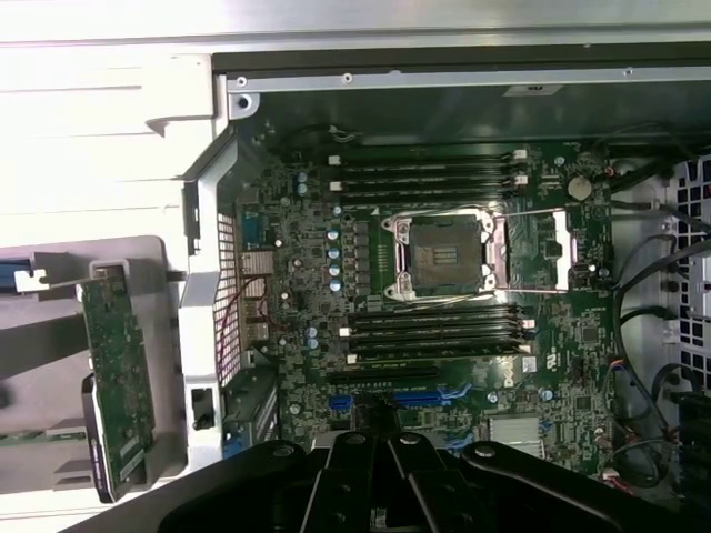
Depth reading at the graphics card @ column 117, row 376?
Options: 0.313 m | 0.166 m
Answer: 0.313 m
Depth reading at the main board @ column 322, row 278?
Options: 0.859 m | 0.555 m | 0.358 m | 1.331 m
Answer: 0.358 m
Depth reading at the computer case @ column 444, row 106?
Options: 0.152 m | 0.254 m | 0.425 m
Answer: 0.254 m
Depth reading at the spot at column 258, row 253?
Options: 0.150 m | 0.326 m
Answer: 0.326 m
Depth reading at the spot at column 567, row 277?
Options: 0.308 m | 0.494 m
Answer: 0.308 m
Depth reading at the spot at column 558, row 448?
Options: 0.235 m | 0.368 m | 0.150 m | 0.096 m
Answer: 0.368 m
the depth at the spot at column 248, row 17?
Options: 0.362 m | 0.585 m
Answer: 0.362 m
